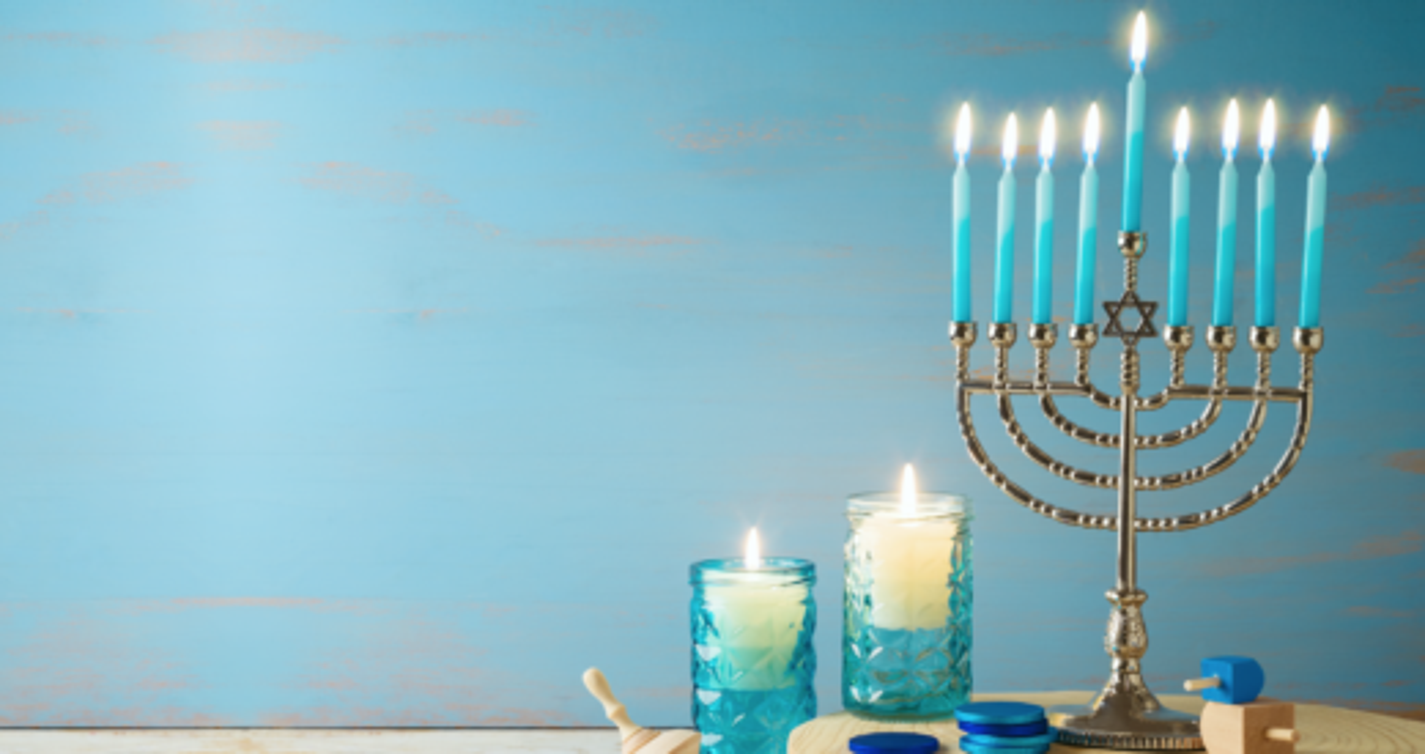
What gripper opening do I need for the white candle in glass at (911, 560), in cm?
4.1 cm
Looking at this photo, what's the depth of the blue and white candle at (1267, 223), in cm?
96.6 cm
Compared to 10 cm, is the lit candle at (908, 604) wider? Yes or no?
No
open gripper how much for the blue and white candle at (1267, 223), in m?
0.008 m
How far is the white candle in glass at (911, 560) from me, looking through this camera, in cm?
100.8 cm
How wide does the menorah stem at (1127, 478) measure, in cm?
0.8 cm
